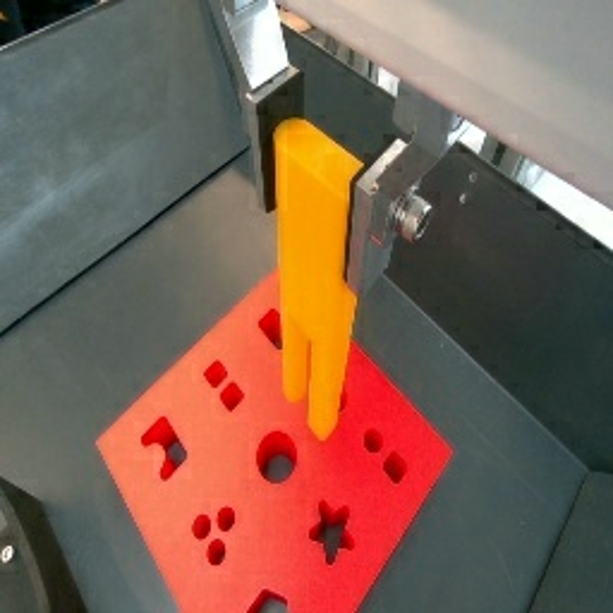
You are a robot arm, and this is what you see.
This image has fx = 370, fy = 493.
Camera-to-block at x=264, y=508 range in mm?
313 mm
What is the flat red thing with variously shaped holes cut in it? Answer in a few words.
A red board with shaped cutouts
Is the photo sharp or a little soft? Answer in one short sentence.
The photo looks a little soft and low in resolution.
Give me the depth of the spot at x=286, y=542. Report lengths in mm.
302 mm
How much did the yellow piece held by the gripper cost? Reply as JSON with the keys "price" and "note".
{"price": null, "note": "The photo does not show what the piece cost, so I can't tell."}
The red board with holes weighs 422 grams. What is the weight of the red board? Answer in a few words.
422 grams
